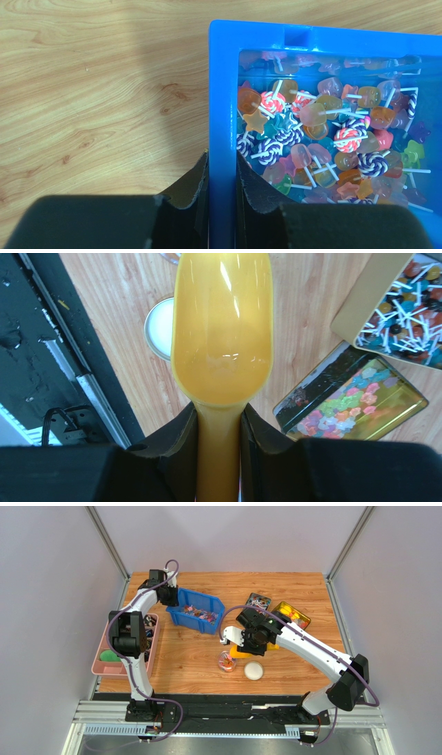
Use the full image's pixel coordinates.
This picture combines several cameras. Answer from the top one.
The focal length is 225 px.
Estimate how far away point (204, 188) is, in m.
0.085
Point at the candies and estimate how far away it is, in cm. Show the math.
Pixel: (322, 135)
Edges: (305, 134), (328, 129)
Size in the image = √((328 - 305)² + (134 - 129)²) = 24 px
True size ≈ 2.2 cm
Distance from the camera = focal length × true size / size in the image = 225 × 2.2 / 24 = 20.6 cm
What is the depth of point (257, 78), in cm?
19.6
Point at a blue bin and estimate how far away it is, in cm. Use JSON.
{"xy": [322, 39], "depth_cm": 10.4}
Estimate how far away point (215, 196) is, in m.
0.102
